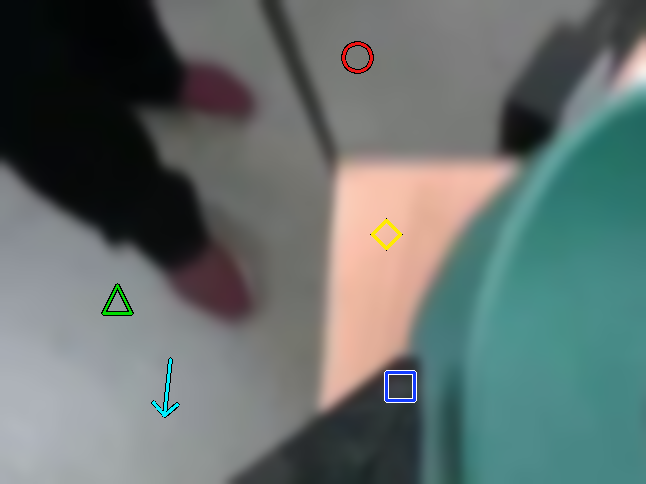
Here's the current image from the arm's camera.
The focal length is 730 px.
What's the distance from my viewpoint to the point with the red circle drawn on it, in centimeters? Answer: 128.6
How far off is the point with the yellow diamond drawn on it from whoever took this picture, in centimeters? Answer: 27.3
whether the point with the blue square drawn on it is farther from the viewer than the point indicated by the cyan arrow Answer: No.
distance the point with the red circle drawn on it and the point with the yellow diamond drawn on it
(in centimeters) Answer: 106.3
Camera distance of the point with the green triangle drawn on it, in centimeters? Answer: 124.3
